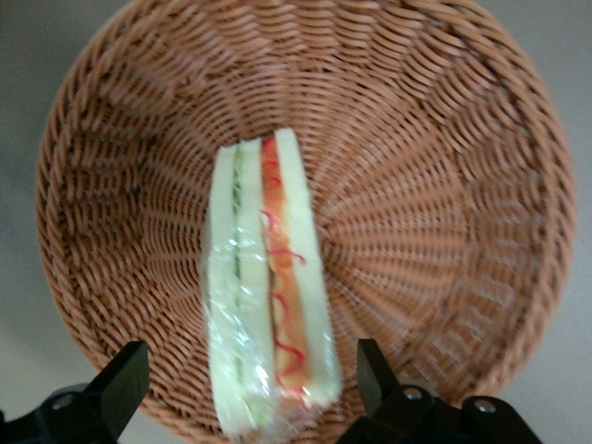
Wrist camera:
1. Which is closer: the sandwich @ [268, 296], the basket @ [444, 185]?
The sandwich, I think.
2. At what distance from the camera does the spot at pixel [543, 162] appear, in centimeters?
Its depth is about 17.7 centimeters.
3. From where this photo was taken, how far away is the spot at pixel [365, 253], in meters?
Roughly 0.233 meters.
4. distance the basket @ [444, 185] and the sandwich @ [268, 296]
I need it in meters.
Roughly 0.134 meters in a straight line.
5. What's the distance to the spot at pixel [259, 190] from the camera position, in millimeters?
Somewhere near 181 millimeters.
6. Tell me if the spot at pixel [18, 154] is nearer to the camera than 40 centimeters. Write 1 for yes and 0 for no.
1
